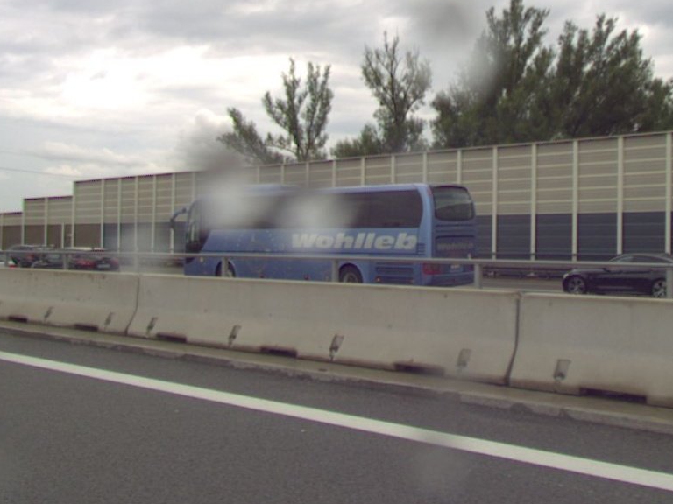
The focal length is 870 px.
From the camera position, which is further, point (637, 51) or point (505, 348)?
point (637, 51)

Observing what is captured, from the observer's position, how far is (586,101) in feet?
203

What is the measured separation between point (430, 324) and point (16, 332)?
717 centimetres

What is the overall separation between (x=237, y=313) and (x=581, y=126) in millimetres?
56240

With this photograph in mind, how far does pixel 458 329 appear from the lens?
27.2 ft

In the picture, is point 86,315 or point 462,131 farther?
point 462,131

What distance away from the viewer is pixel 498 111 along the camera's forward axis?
63.1m

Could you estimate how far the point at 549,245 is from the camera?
122 ft

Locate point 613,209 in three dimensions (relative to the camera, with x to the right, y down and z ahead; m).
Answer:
(11.28, -1.68, 35.08)

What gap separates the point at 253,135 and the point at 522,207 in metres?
39.9

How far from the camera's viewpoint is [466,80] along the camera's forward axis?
75765 mm

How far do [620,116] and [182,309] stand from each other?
57.0 m

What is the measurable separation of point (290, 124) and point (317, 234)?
46.0 meters

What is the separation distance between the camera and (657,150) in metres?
33.9

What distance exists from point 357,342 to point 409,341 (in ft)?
2.18

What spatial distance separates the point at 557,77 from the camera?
70.9m

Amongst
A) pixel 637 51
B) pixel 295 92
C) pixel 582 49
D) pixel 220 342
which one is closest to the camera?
pixel 220 342

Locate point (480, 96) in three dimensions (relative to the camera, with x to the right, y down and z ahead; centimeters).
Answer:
(1182, -1235, 7046)

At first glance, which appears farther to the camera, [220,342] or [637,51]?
[637,51]

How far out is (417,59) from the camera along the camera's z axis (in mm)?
62780

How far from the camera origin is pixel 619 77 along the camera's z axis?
5942 cm

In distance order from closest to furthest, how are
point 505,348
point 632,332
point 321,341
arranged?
point 632,332 < point 505,348 < point 321,341

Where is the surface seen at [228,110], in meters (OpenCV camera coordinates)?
(-9.50, -12.16, 77.16)
